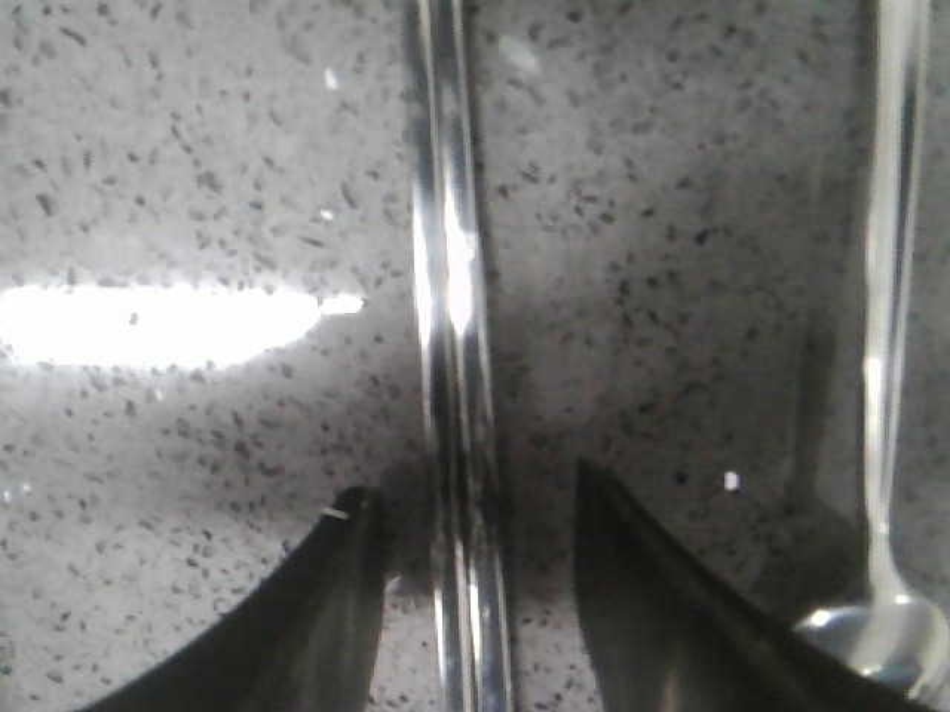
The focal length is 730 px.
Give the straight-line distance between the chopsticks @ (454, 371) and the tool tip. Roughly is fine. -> 0.03 metres.
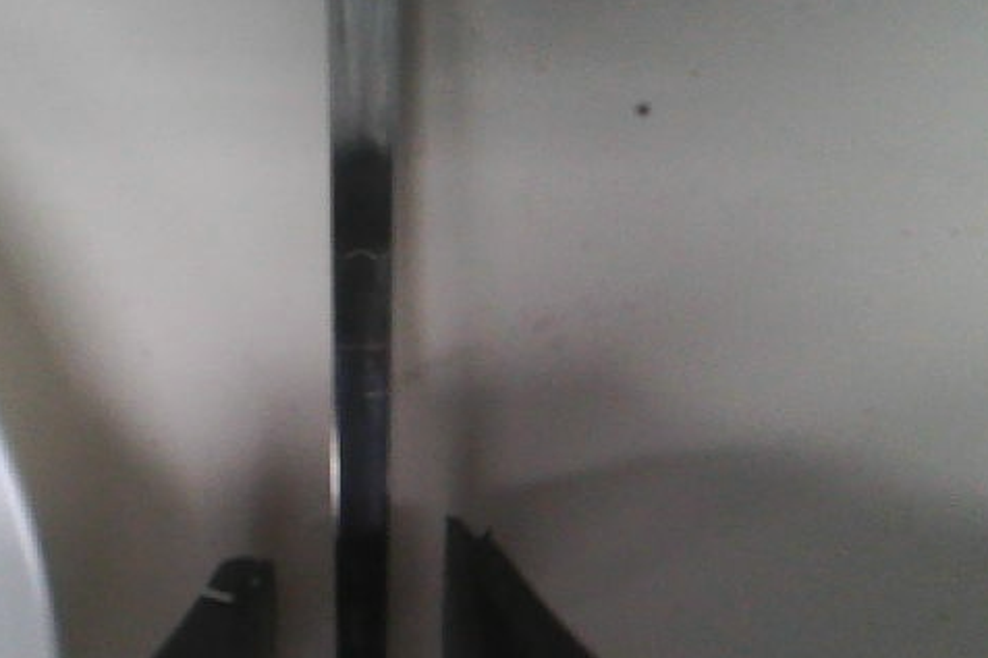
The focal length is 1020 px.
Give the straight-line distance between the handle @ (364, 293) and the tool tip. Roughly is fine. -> 0.04 metres.
